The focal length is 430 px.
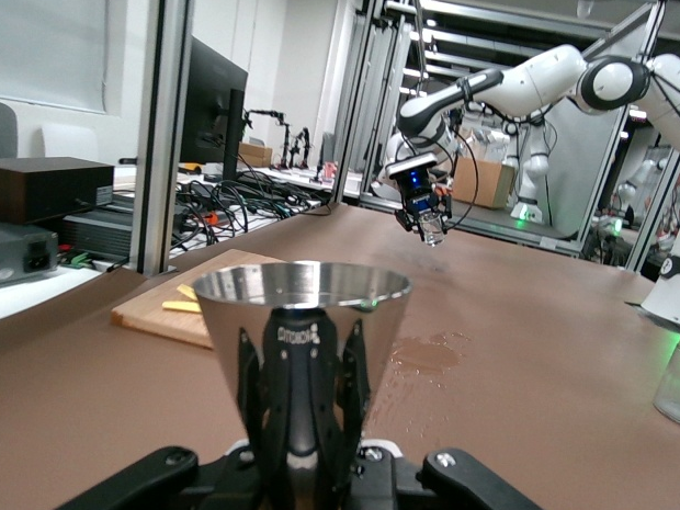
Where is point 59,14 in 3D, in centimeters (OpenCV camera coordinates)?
(-157.5, -135.0, 242.6)

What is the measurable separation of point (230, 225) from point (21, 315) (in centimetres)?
57.4

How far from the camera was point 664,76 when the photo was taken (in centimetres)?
75.1

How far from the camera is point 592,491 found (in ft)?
1.142

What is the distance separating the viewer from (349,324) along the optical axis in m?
0.085

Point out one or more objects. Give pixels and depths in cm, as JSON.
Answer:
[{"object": "cone-shaped cup", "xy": [302, 313], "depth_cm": 8.1}]

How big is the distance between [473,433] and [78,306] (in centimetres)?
44.7

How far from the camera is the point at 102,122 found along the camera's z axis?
2730 mm

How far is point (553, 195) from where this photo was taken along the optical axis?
2751mm

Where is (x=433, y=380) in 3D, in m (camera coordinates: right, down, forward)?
(0.107, 0.143, 0.482)

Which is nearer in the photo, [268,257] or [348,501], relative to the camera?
[348,501]

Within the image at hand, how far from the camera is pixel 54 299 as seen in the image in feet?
1.594

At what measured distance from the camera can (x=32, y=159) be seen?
63.9 cm

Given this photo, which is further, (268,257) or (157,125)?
(268,257)

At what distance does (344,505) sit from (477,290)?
852 mm

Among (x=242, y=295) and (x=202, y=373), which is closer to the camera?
(x=242, y=295)

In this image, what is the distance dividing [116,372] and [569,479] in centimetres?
41.1

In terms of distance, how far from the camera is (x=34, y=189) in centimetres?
56.3
